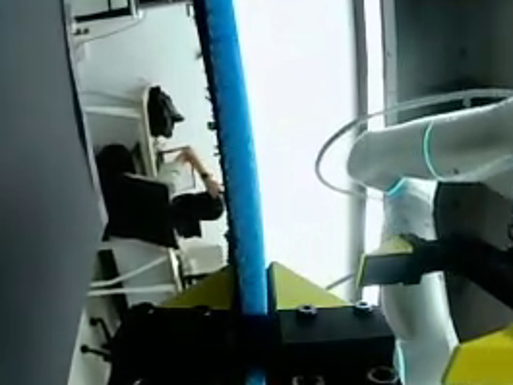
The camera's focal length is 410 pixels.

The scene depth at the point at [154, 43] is 2.86 meters.
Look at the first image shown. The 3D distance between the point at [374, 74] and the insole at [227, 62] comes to 3.28 meters.
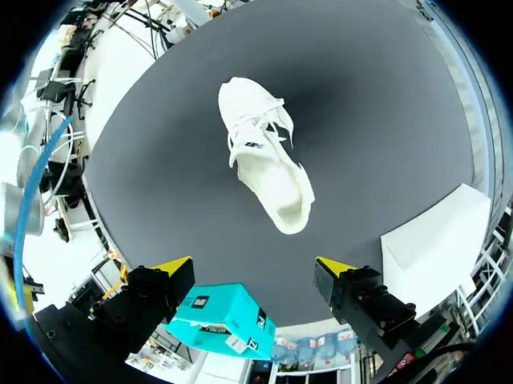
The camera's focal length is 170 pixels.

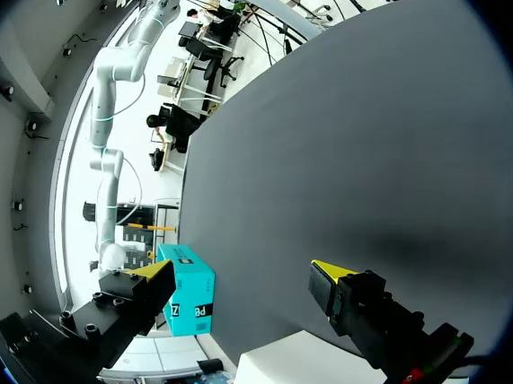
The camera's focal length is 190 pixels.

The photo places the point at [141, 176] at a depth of 2.84 meters.
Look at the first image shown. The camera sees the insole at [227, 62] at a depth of 0.08 meters.
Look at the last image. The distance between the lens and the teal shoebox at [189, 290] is 0.55 meters.
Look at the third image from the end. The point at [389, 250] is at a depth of 0.23 meters.
